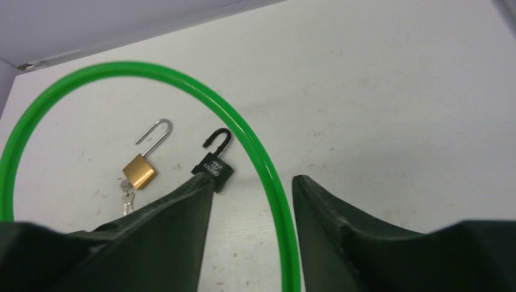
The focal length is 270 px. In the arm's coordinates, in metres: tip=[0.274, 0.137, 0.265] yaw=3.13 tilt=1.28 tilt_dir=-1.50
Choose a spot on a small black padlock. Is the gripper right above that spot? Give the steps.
Small black padlock: pixel (213, 168)
Where the gripper would land: (300, 226)
Offset right in the image: about -0.132 m
Offset up in the image: about 0.091 m
Image right, in the arm's axes = (cos(yaw), sin(yaw)) = (cos(3.13), sin(3.13)) = (-1.000, 0.012)
Image up, in the arm's axes = (-sin(yaw), cos(yaw)) = (-0.012, -1.000)
Move = offset right * image right + offset up * image up = -0.132 * (-1.000, 0.012) + 0.091 * (-0.012, -1.000) = (0.131, -0.093) m
Target = tip + move = (0.274, 0.137) + (0.131, -0.093) = (0.405, 0.044) m
Distance to move = sqrt(0.131^2 + (-0.093)^2) = 0.161 m
Lined up (within 0.02 m)? 0.161 >= 0.02, so no
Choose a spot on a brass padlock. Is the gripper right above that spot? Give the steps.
Brass padlock: pixel (139, 170)
Where the gripper would land: (300, 226)
Offset right in the image: about -0.283 m
Offset up in the image: about 0.104 m
Image right, in the arm's axes = (cos(yaw), sin(yaw)) = (cos(3.13), sin(3.13)) = (-1.000, 0.012)
Image up, in the arm's axes = (-sin(yaw), cos(yaw)) = (-0.012, -1.000)
Move = offset right * image right + offset up * image up = -0.283 * (-1.000, 0.012) + 0.104 * (-0.012, -1.000) = (0.282, -0.107) m
Target = tip + move = (0.274, 0.137) + (0.282, -0.107) = (0.556, 0.030) m
Distance to move = sqrt(0.282^2 + (-0.107)^2) = 0.302 m
Lined up (within 0.02 m)? 0.302 >= 0.02, so no
